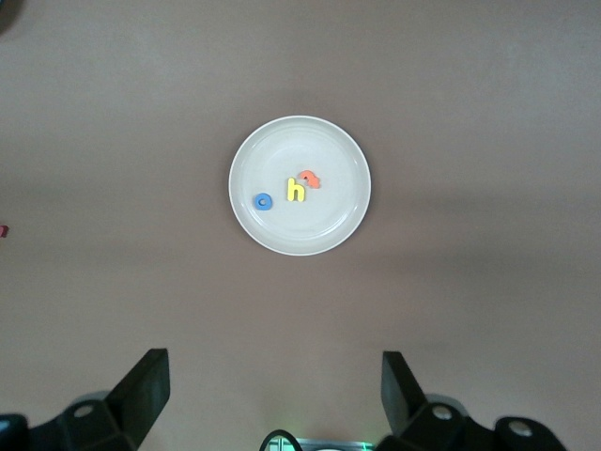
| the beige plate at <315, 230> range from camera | 546 millimetres |
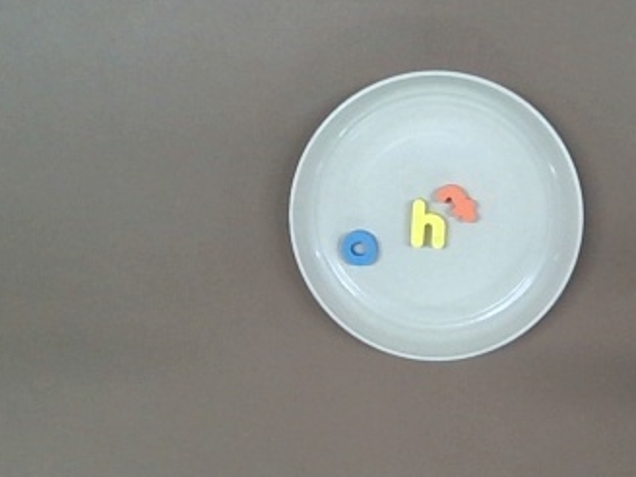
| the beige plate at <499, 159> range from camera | 505 millimetres |
